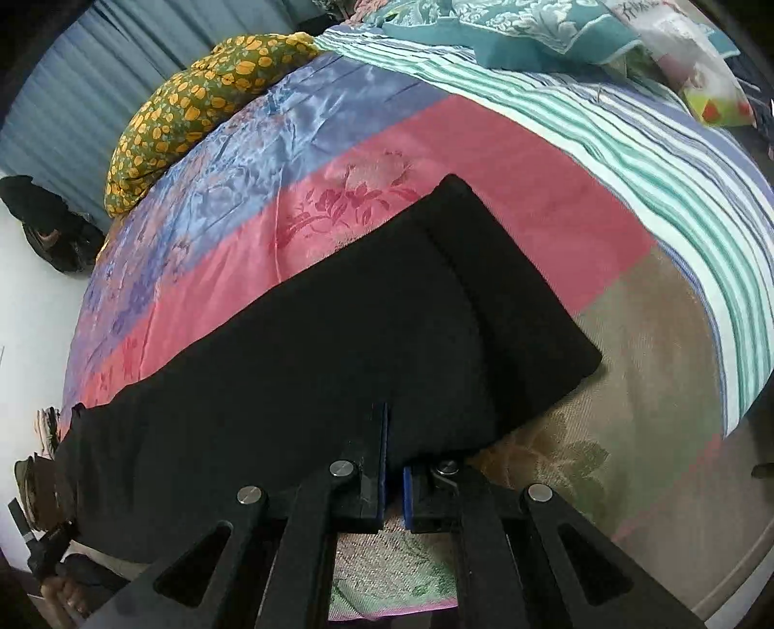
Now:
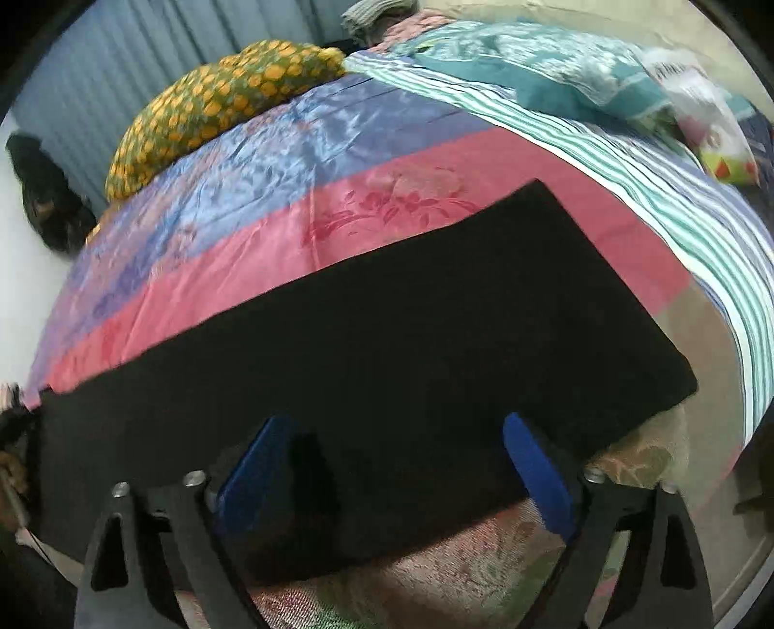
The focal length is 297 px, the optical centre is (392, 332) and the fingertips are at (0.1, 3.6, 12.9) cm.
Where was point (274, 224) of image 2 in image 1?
[248, 233]
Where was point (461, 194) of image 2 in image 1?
[404, 181]
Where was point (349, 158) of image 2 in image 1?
[313, 152]
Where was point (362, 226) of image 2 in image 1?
[315, 228]
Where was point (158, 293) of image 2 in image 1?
[163, 309]
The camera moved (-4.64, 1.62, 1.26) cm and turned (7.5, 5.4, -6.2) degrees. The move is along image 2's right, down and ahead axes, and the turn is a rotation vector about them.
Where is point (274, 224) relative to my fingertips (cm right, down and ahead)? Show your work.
Same point in image 1: (248, 233)
Lens distortion: too large to triangulate
Estimated depth ~ 22.5 cm
Right of the camera ~ -10.0 cm
Down from the camera ~ -9.1 cm
Offset = (right, down, depth) - fingertips = (-10.0, -9.1, 22.5) - (0.1, 3.6, 12.9) = (-10.1, -12.7, 9.6) cm
Between the fingers? no
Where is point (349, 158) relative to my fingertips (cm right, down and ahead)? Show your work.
Same point in image 1: (313, 152)
Lens distortion: too large to triangulate
Estimated depth ~ 26.4 cm
Right of the camera ~ -4.3 cm
Down from the camera ~ -17.7 cm
Offset = (right, down, depth) - fingertips = (-4.3, -17.7, 26.4) - (0.1, 3.6, 12.9) = (-4.4, -21.3, 13.5) cm
Between the fingers? no
